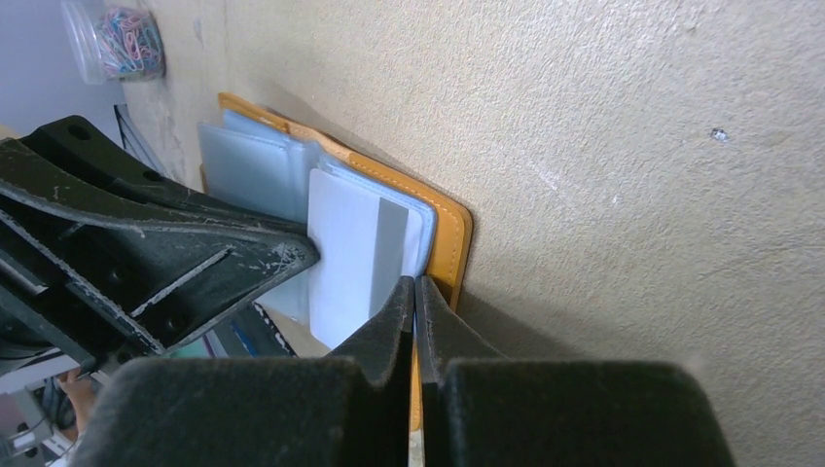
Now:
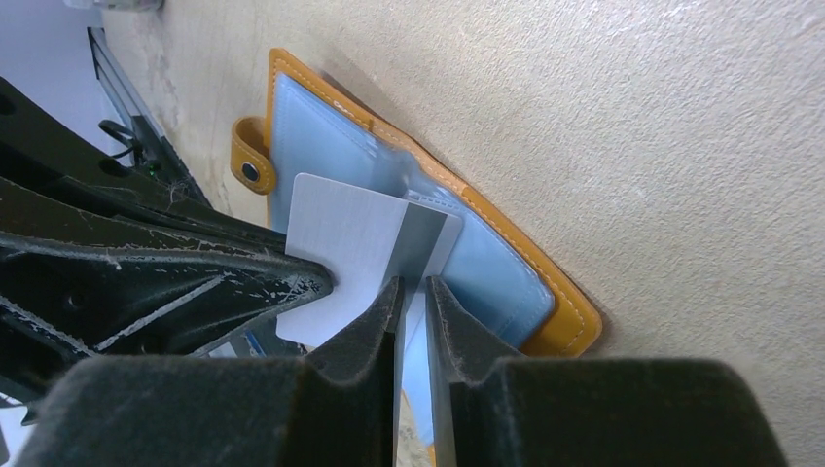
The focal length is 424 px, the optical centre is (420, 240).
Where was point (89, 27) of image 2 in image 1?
[116, 105]
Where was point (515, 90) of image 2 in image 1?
[403, 83]
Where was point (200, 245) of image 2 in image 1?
moved
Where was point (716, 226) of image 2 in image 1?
[551, 159]
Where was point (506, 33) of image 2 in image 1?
[390, 38]
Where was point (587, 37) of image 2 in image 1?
[440, 27]
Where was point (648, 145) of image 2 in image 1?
[494, 104]
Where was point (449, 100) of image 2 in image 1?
[364, 102]
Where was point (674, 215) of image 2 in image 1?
[524, 158]
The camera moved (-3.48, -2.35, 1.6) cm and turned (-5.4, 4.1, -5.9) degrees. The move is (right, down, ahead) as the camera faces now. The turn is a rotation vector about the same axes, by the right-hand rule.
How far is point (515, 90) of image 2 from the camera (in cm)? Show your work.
Same point in image 1: (403, 83)
Lens distortion: small
Without the rotation = (403, 83) rotated by (5.4, -4.1, 5.9) degrees = (390, 32)
Parallax in x = 390 - 515 = -125 px
Pixels from centre = 390 - 420 = -30 px
Depth = (focal length × move right - pixels from centre × move ahead) / parallax = (424 × (-3.48) - (-30) × 1.6) / (-125) = (-1475.52 - (-48)) / (-125) = -1427.52 / (-125) = 11.4 cm
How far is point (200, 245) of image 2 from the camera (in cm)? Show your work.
Same point in image 1: it moved, so can't triangulate
Estimated depth ≈ 13.4 cm
